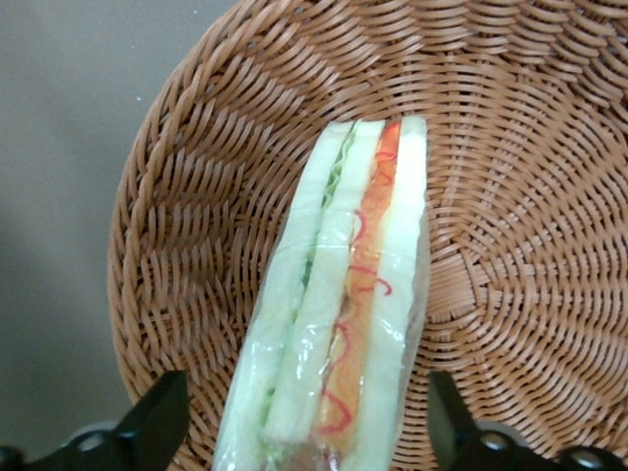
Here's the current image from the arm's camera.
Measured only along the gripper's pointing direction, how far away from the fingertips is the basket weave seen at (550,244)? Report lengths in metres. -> 0.059
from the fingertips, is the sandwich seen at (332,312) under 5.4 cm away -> yes
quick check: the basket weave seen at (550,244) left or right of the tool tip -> right
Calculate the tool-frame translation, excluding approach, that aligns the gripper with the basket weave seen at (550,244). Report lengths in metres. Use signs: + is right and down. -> 0.111, -0.040
